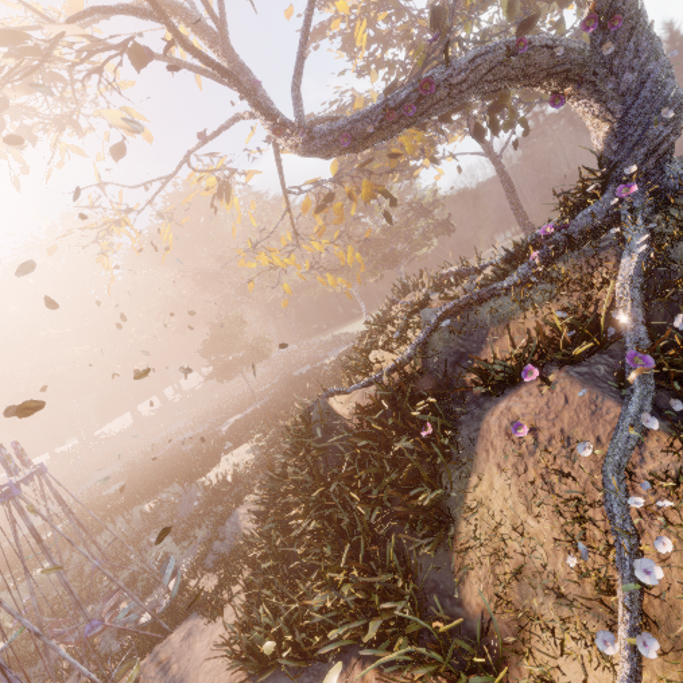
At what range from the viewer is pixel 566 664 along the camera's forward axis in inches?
214

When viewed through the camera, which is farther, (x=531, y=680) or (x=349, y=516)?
(x=349, y=516)

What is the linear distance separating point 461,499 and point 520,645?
228cm

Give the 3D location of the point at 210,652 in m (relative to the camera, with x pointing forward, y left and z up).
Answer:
(11.01, 3.40, -8.07)

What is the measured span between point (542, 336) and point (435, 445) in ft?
9.45

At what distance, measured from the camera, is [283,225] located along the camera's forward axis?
3051 inches

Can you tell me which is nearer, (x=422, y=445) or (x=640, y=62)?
(x=422, y=445)

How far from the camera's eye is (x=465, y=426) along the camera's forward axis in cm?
885

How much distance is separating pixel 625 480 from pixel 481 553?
2.60m

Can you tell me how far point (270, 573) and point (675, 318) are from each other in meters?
11.1

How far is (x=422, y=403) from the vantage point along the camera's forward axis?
31.0 ft

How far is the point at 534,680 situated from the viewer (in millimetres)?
5426

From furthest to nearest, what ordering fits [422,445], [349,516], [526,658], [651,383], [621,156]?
[621,156] > [349,516] > [422,445] > [651,383] > [526,658]

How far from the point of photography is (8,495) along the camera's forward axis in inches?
440

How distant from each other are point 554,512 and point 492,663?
2.30 metres

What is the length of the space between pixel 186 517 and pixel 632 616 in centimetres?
2083

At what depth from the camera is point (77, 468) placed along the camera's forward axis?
5879cm

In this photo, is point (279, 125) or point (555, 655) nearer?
point (555, 655)

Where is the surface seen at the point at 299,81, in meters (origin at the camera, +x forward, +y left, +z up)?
(12.99, 1.28, 7.82)

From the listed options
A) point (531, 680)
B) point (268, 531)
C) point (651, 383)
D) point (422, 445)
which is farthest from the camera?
point (268, 531)

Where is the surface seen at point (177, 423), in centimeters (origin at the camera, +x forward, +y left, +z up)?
(6621, 2570, -1284)

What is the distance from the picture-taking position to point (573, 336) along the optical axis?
8520 mm

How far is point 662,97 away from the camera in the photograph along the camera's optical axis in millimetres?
9779
